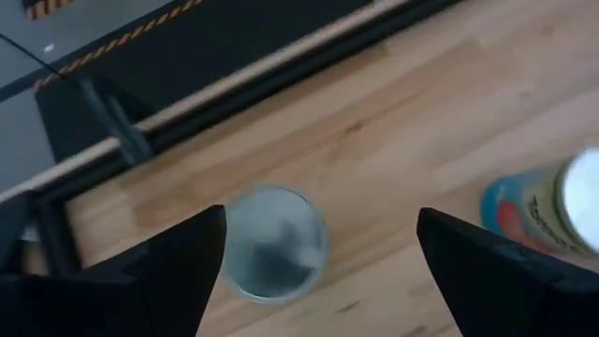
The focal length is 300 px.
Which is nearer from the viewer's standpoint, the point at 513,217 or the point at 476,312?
the point at 476,312

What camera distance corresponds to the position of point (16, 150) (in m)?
1.249

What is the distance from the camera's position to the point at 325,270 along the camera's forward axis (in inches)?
10.28

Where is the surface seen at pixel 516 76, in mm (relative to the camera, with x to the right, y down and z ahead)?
(198, -88, 276)

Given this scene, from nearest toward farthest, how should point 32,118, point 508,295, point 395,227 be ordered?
point 508,295 → point 395,227 → point 32,118

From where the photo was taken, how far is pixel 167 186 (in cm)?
29.1

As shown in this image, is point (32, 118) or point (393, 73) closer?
point (393, 73)

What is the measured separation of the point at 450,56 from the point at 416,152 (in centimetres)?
10.1

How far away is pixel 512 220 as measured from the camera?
0.211 m

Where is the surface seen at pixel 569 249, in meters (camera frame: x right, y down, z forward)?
(0.154, 0.045, 0.172)

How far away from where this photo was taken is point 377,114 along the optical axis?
0.283 m

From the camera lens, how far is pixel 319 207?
272 mm

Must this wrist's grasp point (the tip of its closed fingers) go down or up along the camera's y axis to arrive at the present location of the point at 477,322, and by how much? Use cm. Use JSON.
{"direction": "down", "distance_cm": 2.0}

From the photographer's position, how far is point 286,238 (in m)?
0.172

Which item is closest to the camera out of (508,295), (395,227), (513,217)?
(508,295)

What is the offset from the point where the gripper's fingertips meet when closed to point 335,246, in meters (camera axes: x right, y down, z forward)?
(0.020, 0.046, 0.154)

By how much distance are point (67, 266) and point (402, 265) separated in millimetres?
298

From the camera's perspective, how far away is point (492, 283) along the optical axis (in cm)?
7.3

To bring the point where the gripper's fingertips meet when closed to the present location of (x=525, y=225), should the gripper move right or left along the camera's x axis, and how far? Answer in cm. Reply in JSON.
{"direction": "right", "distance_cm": 13.7}

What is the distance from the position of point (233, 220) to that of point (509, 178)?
0.218 m

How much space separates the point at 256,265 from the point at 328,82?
7.61 inches

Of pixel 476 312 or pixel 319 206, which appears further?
pixel 319 206

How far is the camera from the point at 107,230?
0.288m

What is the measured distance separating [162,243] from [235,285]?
4.19 inches

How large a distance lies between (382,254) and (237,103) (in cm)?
19.0

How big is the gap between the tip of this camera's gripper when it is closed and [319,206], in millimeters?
163

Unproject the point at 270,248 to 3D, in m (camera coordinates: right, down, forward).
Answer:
(-0.017, 0.043, 0.171)
